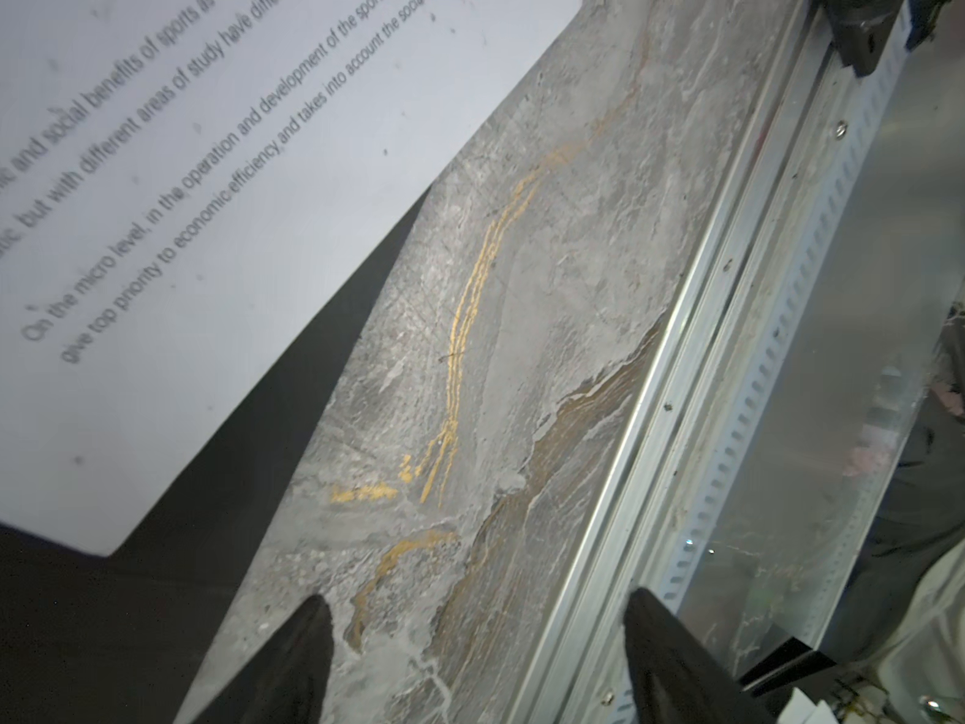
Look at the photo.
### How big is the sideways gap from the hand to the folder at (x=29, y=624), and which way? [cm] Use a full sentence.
Compared with the fingertips, the folder at (x=29, y=624) sits off to the side by 10.6 cm to the left.

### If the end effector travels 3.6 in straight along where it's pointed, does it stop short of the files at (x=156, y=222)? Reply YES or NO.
NO

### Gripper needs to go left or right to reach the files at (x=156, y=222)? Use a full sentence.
Horizontally, the files at (x=156, y=222) is offset from the gripper to the left.

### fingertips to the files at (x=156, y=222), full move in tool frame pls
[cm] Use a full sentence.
Measured from the fingertips in the tool frame, the files at (x=156, y=222) lies 7.1 cm to the left, 7.6 cm up and 3.7 cm forward.

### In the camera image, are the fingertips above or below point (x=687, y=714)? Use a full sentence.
The fingertips appear above point (x=687, y=714) in the camera image.

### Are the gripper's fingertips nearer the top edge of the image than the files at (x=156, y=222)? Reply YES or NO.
NO.

